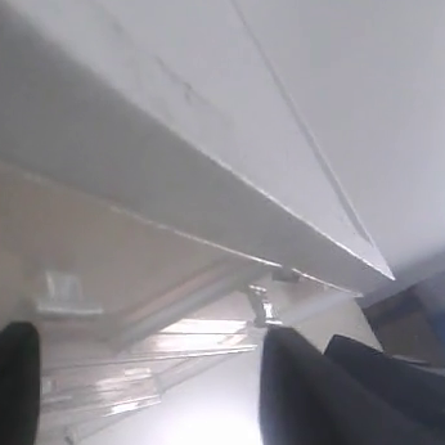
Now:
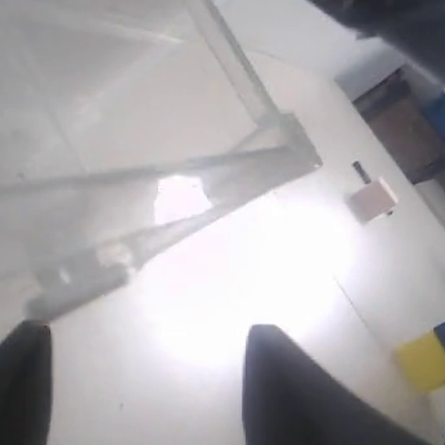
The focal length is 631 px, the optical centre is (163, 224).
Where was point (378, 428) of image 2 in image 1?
on the gripper
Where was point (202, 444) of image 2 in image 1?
out of view
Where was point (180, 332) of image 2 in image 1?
out of view
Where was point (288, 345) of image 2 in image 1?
on the gripper
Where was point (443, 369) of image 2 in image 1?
out of view
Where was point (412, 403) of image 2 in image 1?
out of view
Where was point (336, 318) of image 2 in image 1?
out of view
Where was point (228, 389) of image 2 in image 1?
out of view
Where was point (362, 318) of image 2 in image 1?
out of view
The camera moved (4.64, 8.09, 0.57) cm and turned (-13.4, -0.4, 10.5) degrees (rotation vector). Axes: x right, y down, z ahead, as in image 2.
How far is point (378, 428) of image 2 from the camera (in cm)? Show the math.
Match in image 1: it moves with the camera, so can't triangulate
Depth by eye ~ 8.3 cm
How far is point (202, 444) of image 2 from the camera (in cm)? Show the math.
Match in image 1: out of view, so can't triangulate
Depth by eye ~ 41.3 cm
